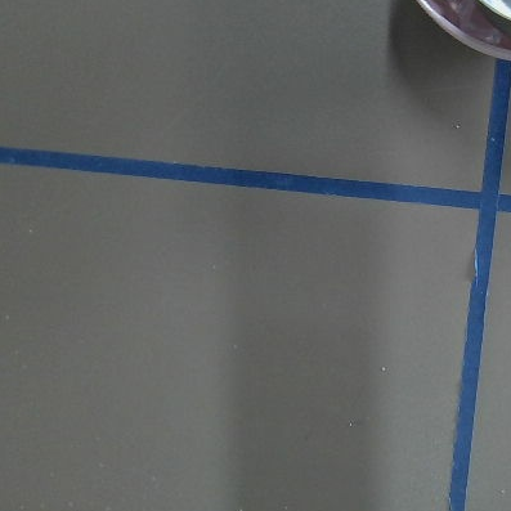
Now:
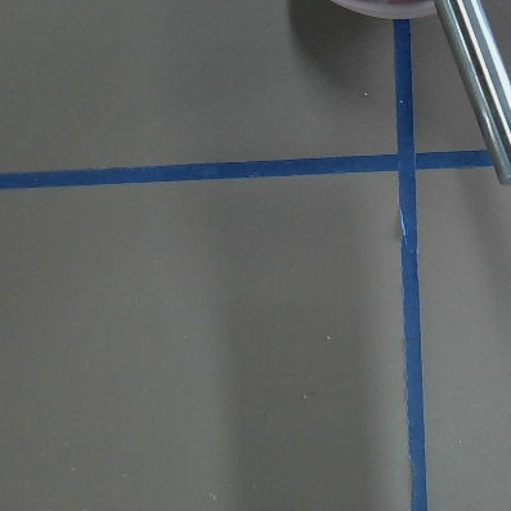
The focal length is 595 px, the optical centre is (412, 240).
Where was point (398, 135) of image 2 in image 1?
[484, 173]
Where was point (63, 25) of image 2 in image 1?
[150, 7]
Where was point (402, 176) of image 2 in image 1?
[482, 216]
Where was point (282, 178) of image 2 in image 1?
[358, 200]
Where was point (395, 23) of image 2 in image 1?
[498, 61]
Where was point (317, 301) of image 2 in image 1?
[376, 330]
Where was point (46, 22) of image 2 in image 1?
[132, 1]
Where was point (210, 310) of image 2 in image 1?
[265, 324]
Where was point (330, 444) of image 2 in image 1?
[369, 476]
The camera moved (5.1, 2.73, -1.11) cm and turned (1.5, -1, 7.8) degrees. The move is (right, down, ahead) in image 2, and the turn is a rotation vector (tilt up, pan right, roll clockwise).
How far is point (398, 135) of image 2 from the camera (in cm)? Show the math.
Same point in image 1: (484, 173)
Lens distortion: small
Without the rotation = (484, 173) rotated by (-1.5, 1, -7.8) degrees = (486, 179)
Shift in x = 486 - 398 = 88 px
Pixels from centre = 486 - 412 = 74 px
Depth = (focal length · move right - pixels from centre · move ahead) / shift = (595 · 5.1 - 74 · (-1.11)) / 88 = (3034.5 - (-82.14)) / 88 = 3116.64 / 88 = 35.4 cm
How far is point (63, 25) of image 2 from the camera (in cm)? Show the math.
Same point in image 1: (150, 7)
Lens distortion: small
Without the rotation = (150, 7) rotated by (-1.5, 1, -7.8) degrees = (137, 63)
Shift in x = 137 - 63 = 74 px
Pixels from centre = 137 - 412 = -275 px
Depth = (focal length · move right - pixels from centre · move ahead) / shift = (595 · 5.1 - (-275) · (-1.11)) / 74 = (3034.5 - 305.25) / 74 = 2729.25 / 74 = 36.9 cm
